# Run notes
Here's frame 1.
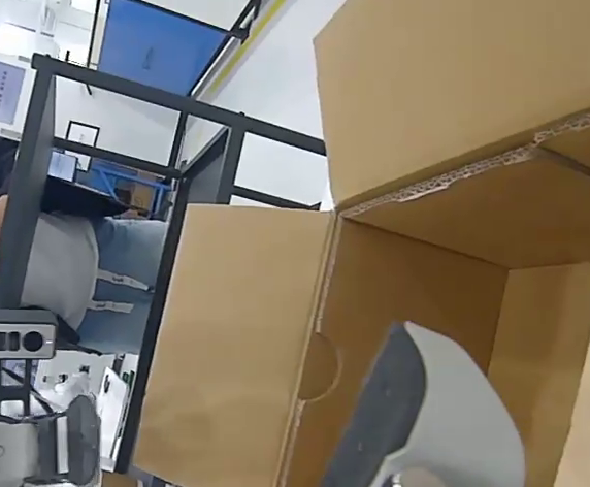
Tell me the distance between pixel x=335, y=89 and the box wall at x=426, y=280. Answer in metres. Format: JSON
{"estimate_m": 0.157}
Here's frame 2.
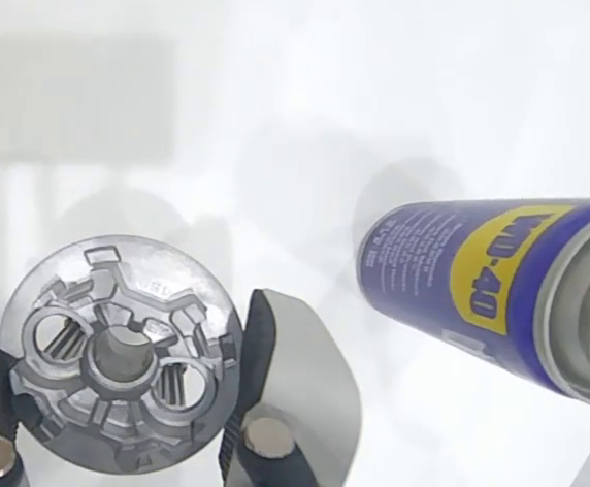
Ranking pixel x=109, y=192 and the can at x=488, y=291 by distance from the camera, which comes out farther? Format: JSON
{"estimate": "pixel x=109, y=192"}
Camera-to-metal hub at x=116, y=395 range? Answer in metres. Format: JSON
{"estimate_m": 0.105}
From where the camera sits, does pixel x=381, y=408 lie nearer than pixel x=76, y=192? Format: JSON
{"estimate": false}
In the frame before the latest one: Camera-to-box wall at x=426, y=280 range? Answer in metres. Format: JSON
{"estimate_m": 0.411}
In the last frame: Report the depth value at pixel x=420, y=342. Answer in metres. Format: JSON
{"estimate_m": 0.222}
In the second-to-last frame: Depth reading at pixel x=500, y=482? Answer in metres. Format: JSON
{"estimate_m": 0.083}
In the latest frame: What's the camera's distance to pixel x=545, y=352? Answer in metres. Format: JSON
{"estimate_m": 0.120}
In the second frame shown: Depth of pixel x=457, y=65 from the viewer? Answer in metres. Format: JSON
{"estimate_m": 0.214}
